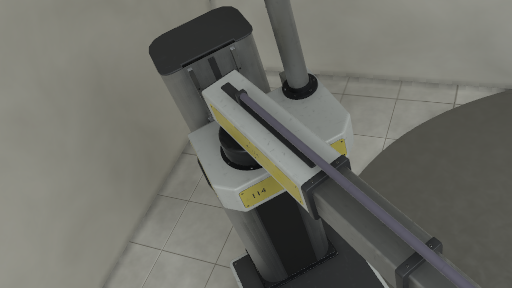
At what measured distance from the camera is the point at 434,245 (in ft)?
2.247

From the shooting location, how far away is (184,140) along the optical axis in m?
2.812

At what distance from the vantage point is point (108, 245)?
2317 millimetres

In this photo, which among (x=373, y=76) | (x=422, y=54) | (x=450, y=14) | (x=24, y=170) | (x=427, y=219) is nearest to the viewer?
(x=24, y=170)

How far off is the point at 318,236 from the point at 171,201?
41.88 inches

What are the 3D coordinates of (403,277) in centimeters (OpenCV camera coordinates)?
(20.4, 18.5, 67.1)

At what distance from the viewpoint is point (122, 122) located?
90.29 inches

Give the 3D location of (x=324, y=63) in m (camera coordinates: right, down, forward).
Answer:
(0.410, -0.482, 2.903)

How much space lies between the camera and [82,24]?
198.7 cm

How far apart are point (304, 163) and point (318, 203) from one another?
73 mm

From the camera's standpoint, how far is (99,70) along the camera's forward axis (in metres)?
2.110

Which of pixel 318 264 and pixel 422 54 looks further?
pixel 422 54

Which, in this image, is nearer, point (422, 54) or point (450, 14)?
point (450, 14)

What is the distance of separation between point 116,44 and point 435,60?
1.644 meters

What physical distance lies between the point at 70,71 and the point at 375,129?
153.9cm

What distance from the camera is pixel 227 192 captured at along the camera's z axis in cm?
105.8

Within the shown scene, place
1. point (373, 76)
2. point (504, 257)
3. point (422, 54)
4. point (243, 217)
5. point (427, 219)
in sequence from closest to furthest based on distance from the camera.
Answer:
1. point (243, 217)
2. point (504, 257)
3. point (427, 219)
4. point (422, 54)
5. point (373, 76)

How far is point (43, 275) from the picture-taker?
197.2cm

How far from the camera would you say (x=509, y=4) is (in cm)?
222.5

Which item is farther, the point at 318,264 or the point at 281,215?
the point at 318,264

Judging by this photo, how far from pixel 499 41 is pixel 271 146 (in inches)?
77.54

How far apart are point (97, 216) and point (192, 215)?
480mm

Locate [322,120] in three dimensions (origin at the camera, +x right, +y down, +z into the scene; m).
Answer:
(0.151, -0.053, 1.102)
